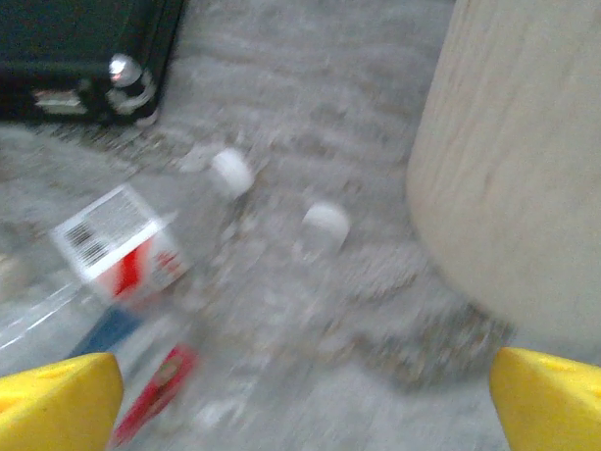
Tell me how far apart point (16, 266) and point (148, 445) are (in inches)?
6.02

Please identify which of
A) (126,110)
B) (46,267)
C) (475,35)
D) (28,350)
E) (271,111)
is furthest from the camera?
(271,111)

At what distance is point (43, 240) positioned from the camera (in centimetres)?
27.9

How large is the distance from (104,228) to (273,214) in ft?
0.388

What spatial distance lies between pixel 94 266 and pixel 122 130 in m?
0.164

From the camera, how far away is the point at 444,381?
23.7cm

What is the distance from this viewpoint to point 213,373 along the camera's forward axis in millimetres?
238

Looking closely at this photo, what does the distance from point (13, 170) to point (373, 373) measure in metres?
0.318

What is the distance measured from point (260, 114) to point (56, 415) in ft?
0.982

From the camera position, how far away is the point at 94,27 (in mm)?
292

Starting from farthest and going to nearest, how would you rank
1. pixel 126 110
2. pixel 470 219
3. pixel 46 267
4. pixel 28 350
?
pixel 126 110, pixel 46 267, pixel 28 350, pixel 470 219

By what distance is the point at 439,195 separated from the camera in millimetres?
236

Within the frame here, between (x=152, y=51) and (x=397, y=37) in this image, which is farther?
(x=397, y=37)

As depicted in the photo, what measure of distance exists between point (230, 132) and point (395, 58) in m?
0.182

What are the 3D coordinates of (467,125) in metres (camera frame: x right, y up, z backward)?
(0.083, 0.050, -0.189)

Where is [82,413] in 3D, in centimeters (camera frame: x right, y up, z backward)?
(-4.5, -3.9, -7.9)

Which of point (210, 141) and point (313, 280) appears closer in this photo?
point (313, 280)

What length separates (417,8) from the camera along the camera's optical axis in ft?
1.358

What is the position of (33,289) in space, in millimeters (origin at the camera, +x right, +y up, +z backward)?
(-184, -44, -262)

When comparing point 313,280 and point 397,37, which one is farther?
point 397,37

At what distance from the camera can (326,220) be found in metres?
0.262

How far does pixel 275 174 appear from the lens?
30.9 cm

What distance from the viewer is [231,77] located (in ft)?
1.179
